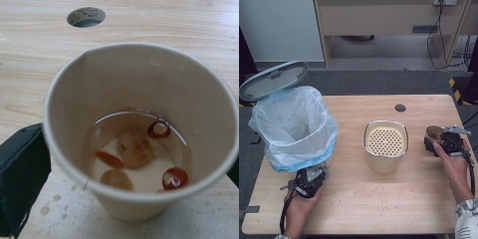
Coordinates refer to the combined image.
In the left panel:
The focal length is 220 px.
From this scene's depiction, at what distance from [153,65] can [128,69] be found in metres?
0.01

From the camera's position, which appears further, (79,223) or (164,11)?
(164,11)

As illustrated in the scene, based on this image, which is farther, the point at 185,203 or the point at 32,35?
the point at 32,35

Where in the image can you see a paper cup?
(142, 129)

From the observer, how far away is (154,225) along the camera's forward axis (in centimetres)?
13.1

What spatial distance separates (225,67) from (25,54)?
20.9 centimetres

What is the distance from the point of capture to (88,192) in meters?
0.14

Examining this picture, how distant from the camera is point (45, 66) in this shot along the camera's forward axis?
22.2cm

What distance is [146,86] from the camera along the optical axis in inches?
4.28

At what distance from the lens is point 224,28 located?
0.25 m

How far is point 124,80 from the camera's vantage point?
0.11 meters

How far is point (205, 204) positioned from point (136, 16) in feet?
0.76

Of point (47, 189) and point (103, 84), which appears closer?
point (103, 84)

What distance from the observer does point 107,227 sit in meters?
0.13

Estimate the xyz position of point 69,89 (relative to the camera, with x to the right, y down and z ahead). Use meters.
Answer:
(-0.021, -0.013, 0.092)

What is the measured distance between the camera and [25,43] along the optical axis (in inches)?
9.72

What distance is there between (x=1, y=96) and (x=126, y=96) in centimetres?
14.1

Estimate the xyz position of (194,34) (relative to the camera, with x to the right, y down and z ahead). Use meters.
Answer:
(0.085, -0.097, 0.244)
